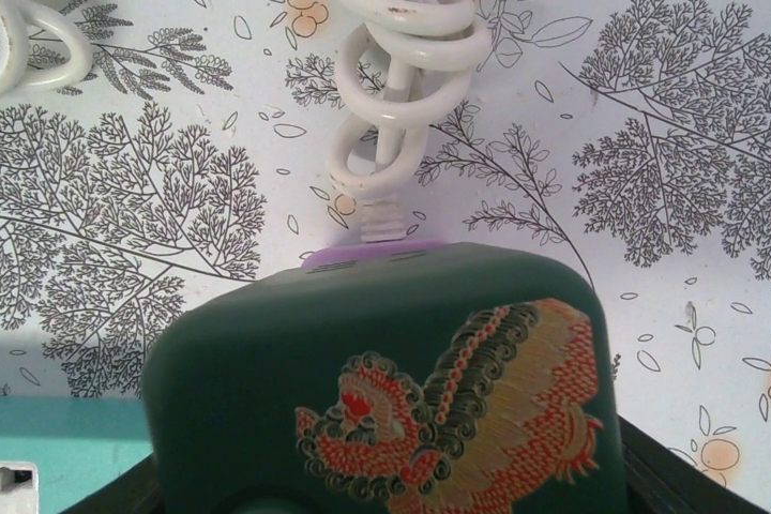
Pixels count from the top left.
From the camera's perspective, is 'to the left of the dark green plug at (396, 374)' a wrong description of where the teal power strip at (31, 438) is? no
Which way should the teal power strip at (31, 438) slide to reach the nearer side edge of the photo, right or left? left
